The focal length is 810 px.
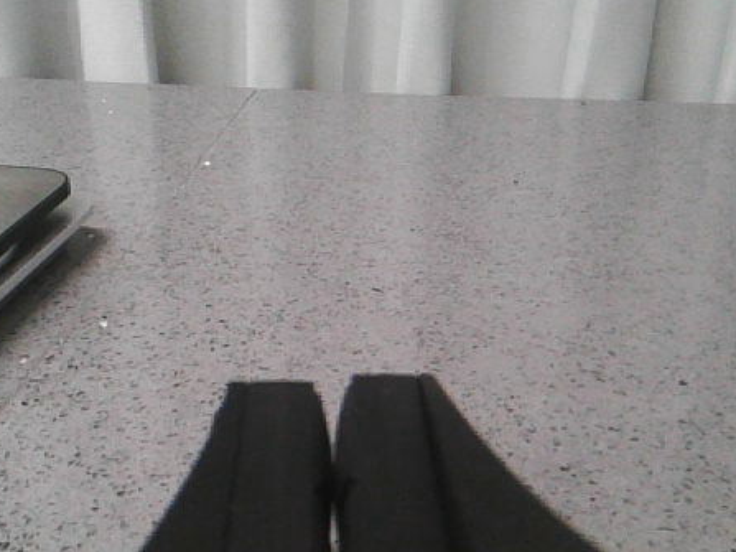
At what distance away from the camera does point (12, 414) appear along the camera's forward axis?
0.925 feet

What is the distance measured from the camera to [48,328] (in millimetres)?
332

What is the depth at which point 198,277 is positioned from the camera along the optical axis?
37.5 cm

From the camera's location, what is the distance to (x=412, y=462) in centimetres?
9.0

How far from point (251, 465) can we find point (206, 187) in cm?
40.4

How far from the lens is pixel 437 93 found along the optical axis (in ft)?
2.273

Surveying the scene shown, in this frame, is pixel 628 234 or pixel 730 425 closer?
pixel 730 425

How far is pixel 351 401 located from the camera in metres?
0.103

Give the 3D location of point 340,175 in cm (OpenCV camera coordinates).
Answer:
(-1.7, -6.2, 49.9)

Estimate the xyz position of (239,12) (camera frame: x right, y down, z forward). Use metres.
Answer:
(-0.115, -0.236, 0.709)

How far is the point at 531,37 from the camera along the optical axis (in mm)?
684

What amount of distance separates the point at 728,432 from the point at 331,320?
0.151m

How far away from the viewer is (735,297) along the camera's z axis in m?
0.377

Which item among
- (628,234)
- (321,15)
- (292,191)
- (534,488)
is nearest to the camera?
(534,488)

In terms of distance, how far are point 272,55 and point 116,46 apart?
139 mm

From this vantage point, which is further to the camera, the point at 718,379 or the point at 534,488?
the point at 718,379

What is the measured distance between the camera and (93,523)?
9.41 inches

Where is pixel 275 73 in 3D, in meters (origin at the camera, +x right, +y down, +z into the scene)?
(-0.081, -0.178, 0.699)

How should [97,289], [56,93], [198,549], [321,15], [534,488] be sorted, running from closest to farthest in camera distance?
[198,549], [534,488], [97,289], [56,93], [321,15]

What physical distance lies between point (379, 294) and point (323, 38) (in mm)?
414

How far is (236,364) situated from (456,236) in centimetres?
15.8

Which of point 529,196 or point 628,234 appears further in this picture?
point 529,196

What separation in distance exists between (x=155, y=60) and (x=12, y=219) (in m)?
0.414
